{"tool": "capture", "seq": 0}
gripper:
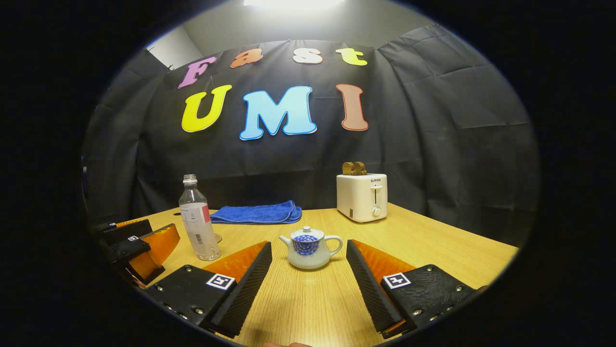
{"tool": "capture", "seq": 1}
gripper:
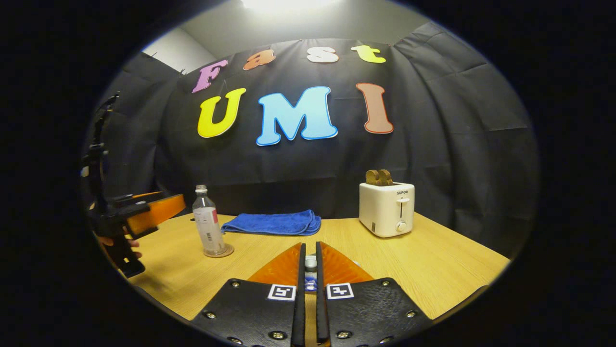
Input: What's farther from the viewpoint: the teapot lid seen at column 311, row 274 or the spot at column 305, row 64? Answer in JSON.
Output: {"result": "spot at column 305, row 64"}
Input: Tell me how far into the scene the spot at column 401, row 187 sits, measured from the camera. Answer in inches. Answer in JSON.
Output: {"result_in": 13.8}
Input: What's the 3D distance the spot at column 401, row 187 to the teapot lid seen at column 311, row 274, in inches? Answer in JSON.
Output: {"result_in": 14.0}
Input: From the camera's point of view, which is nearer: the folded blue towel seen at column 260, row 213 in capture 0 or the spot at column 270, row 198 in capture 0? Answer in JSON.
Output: {"result": "folded blue towel seen at column 260, row 213 in capture 0"}
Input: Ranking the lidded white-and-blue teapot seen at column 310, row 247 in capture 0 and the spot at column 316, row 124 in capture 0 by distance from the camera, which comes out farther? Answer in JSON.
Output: {"result": "spot at column 316, row 124 in capture 0"}
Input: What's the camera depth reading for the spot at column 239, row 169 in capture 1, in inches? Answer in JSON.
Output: {"result_in": 25.0}
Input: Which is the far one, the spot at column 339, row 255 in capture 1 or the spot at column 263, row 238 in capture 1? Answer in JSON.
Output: {"result": "spot at column 263, row 238 in capture 1"}
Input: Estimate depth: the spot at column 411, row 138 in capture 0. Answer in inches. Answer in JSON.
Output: {"result_in": 24.8}
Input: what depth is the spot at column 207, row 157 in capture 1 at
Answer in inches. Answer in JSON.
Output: {"result_in": 25.5}
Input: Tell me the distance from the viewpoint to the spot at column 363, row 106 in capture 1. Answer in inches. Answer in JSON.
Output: {"result_in": 23.7}
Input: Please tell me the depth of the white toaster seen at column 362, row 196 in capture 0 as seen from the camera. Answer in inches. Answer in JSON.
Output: {"result_in": 16.8}
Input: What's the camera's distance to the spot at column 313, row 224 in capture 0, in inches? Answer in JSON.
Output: {"result_in": 18.7}
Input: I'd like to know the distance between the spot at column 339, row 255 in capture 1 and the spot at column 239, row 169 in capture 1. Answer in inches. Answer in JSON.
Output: {"result_in": 24.9}
